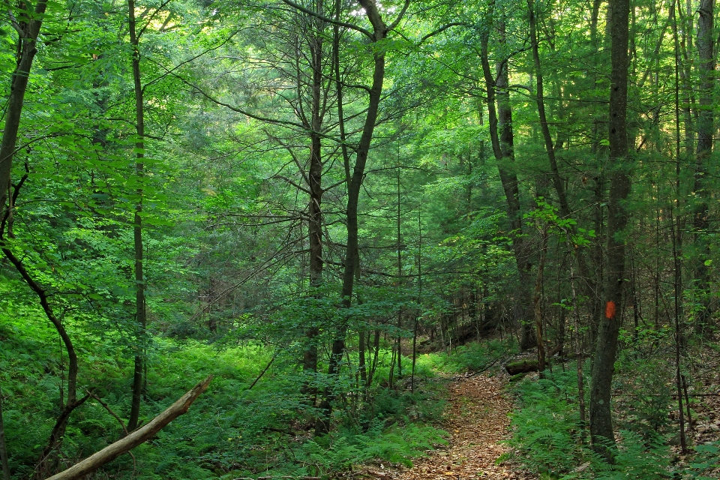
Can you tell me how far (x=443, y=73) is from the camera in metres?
13.0

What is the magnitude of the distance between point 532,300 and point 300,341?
7543mm

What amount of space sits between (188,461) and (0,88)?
5385 millimetres

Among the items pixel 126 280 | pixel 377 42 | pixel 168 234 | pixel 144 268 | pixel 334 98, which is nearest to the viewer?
pixel 126 280

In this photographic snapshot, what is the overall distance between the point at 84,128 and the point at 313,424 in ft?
22.5

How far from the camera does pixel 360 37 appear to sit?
446 inches

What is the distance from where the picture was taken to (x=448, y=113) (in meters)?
16.5

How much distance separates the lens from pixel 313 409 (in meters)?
6.64

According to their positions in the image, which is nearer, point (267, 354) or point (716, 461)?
point (716, 461)

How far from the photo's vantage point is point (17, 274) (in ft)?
25.0

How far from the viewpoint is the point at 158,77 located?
8211mm

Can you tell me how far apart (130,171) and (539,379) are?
32.4 ft

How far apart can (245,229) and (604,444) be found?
8.06m

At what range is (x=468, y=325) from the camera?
2022 cm

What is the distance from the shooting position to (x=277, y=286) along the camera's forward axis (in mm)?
12219

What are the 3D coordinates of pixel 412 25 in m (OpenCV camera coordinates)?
(1.59, -6.48, 14.21)

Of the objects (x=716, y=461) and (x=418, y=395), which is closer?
(x=716, y=461)

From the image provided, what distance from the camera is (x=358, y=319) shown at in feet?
26.6

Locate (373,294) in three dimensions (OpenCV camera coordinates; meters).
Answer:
(0.25, 1.04, 9.01)

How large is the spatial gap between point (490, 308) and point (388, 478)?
13918mm

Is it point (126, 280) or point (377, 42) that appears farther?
point (377, 42)

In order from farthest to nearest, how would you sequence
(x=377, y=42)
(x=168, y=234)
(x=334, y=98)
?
(x=334, y=98) > (x=168, y=234) > (x=377, y=42)

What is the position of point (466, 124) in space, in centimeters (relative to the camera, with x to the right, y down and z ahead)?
(433, -469, 1909)
